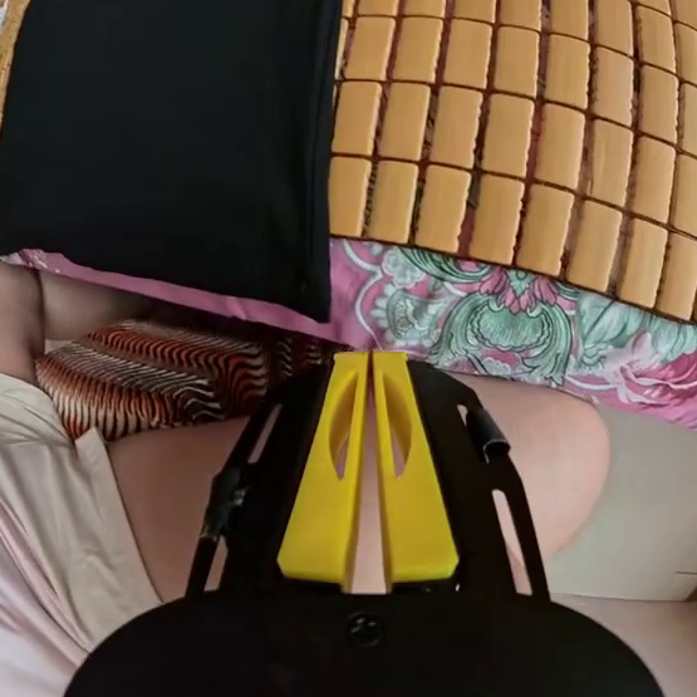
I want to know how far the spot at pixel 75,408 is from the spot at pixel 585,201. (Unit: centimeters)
58.0 cm
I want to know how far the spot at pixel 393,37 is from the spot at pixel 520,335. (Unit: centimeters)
22.3 cm
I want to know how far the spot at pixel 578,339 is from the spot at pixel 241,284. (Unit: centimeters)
26.3 cm
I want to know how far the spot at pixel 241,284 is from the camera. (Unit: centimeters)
Roughly 28.7 cm.
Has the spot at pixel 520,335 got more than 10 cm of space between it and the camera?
yes
